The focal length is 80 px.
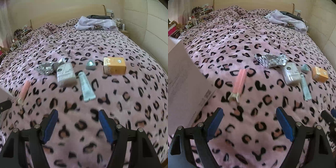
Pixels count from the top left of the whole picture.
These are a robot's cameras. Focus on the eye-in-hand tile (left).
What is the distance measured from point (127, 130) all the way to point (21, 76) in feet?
1.549

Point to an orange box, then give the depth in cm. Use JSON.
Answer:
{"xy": [114, 66], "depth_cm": 25.2}

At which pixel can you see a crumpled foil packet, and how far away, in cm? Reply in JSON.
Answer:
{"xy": [46, 67], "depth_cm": 28.7}

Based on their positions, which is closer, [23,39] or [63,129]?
[63,129]

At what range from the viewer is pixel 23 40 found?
1.169 m

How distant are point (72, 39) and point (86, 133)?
1.975 feet

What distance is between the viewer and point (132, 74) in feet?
0.883

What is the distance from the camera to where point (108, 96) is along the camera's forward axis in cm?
23.6

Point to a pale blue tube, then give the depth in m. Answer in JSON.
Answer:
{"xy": [86, 86], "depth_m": 0.257}

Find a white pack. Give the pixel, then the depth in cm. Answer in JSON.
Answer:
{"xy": [66, 74], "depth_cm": 25.5}

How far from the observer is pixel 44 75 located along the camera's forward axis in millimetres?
308

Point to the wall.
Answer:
[163,38]

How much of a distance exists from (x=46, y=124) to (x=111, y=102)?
197mm

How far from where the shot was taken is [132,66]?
0.294m

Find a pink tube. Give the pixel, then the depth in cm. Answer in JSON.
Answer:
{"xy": [24, 89], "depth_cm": 25.3}

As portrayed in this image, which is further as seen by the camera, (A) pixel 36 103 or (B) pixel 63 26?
(B) pixel 63 26

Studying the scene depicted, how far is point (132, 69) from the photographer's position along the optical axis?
284mm

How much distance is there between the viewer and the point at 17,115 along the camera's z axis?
0.208 m

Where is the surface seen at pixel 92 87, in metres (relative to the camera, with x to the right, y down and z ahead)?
(0.027, 0.012, 0.258)

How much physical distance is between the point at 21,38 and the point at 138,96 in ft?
6.913

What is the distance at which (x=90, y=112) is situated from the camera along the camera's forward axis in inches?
8.34

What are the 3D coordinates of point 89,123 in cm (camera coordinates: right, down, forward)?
(1.6, 10.4, 19.3)

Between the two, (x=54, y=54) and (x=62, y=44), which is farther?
(x=62, y=44)
